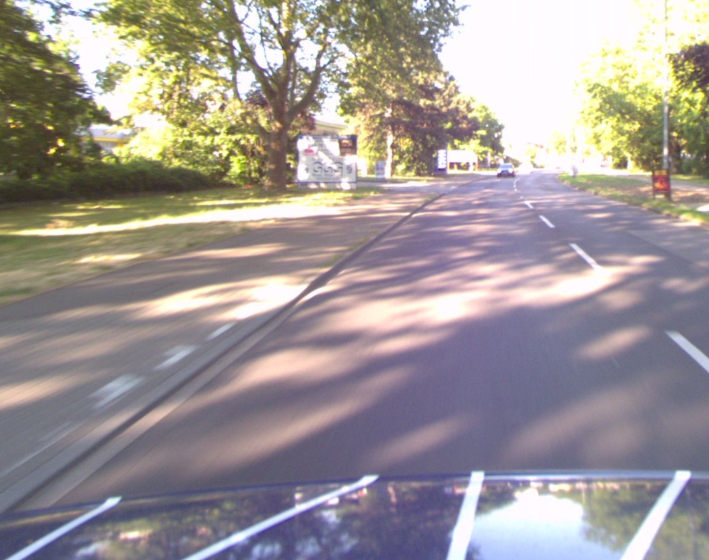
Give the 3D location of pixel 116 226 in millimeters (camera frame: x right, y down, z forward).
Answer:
(-5734, -1486, 16767)

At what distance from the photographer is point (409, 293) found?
8.08 m

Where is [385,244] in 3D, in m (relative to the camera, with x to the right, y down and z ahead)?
(0.74, -0.78, 12.97)

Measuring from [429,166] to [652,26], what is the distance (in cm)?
2696

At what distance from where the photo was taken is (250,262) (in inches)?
422

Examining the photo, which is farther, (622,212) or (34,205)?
(34,205)

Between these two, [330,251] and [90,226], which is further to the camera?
[90,226]

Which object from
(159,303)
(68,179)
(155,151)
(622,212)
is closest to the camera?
(159,303)

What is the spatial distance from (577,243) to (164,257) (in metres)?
6.95

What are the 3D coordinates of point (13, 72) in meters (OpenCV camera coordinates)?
(-11.44, -7.33, 22.81)

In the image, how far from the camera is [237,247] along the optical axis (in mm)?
12377

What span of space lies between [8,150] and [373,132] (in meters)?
32.6

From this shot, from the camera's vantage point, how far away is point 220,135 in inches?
1368

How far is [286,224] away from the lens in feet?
54.0

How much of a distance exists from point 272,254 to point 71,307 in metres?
4.00

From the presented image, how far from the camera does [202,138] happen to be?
34.8 m

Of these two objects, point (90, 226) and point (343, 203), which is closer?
point (90, 226)

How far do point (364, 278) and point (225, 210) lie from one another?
12029 mm

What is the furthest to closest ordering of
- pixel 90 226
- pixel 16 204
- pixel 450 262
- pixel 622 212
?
1. pixel 16 204
2. pixel 90 226
3. pixel 622 212
4. pixel 450 262

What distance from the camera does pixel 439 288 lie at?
8210 mm

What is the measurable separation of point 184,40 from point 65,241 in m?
11.9

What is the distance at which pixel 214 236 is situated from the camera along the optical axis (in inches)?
545

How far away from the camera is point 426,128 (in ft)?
162
